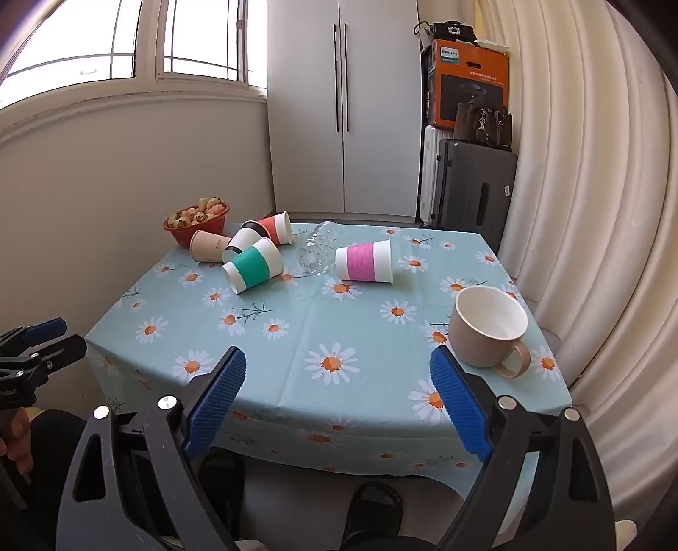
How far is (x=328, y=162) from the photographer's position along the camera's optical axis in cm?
161.3

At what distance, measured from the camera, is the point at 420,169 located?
1.54m

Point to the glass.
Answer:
(315, 251)

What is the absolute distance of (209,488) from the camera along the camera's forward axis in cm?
39.8

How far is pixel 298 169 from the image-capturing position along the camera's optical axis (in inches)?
65.85

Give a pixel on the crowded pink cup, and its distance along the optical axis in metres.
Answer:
[364,263], 0.411 metres

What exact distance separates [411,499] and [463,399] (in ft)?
1.99

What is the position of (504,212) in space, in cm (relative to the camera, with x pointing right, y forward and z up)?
(86.5, 109.4, 35.3)

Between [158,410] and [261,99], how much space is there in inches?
72.83

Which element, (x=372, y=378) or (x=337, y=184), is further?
(x=337, y=184)

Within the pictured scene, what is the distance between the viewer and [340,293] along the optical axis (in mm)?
426

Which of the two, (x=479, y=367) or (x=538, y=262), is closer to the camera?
(x=479, y=367)

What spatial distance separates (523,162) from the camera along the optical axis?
0.89 m

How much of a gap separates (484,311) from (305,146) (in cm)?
162.6

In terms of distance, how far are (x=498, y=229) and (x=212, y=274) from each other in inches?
51.46

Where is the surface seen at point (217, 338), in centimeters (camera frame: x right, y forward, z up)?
(-17.1, 34.2, -8.3)

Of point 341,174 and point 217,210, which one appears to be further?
point 341,174

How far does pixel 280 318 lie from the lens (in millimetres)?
379

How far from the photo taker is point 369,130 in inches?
57.13
